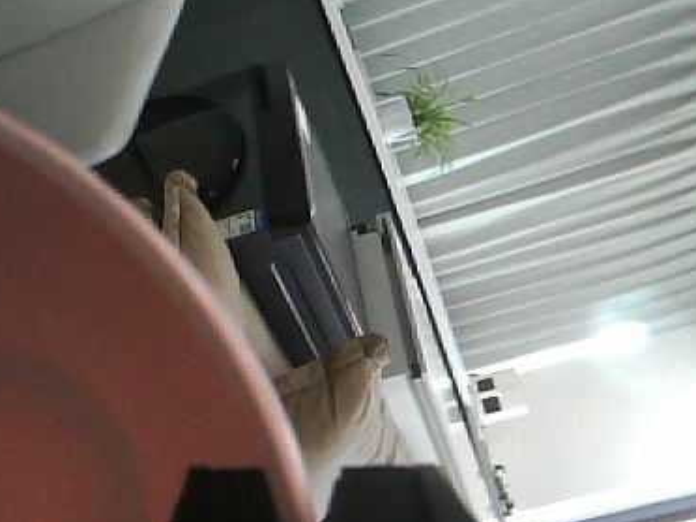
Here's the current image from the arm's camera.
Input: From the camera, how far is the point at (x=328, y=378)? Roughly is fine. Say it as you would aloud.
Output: one hundred sixty-eight centimetres
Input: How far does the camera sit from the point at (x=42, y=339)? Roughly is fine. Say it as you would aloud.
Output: fifteen centimetres
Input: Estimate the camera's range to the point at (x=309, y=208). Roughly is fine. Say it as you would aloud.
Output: one hundred eighty-three centimetres
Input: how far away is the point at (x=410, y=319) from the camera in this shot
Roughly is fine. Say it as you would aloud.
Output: two hundred twenty-seven centimetres
